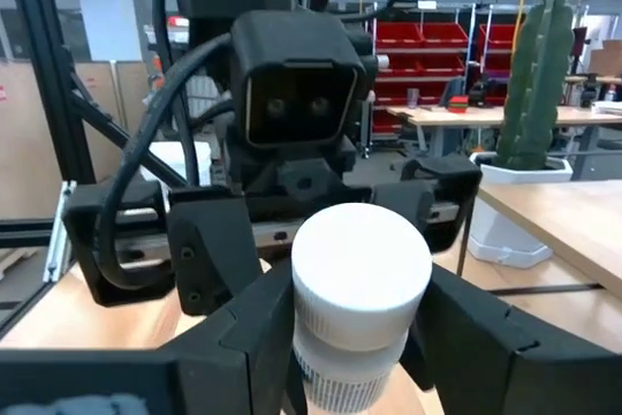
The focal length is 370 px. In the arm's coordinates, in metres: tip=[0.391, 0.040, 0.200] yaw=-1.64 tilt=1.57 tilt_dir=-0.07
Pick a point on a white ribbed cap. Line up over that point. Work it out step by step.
White ribbed cap: pixel (361, 257)
Spot straight below the gripper: (350, 274)
Gap right in the picture ≈ 0.000 m
Gap up in the picture ≈ -0.016 m (measured in the arm's xy plane; from this camera angle, the point appears above the landing spot)
Picture right, in the arm's axes = (cos(yaw), sin(yaw)) = (cos(-1.64), sin(-1.64)) = (-0.069, -0.998)
Picture up, in the arm's axes = (-sin(yaw), cos(yaw)) = (0.998, -0.069)
Move = gap right × picture right + gap up × picture up = 0.000 × (-0.069, -0.998) + (-0.016) × (0.998, -0.069) = (-0.016, 0.001) m
Goal = tip + move = (0.391, 0.040) + (-0.016, 0.001) = (0.375, 0.041) m
Length of the move = √((-0.016)² + 0.001²) = 0.016 m
Lined up to begin with (within 0.02 m)? 0.016 < 0.02, so yes
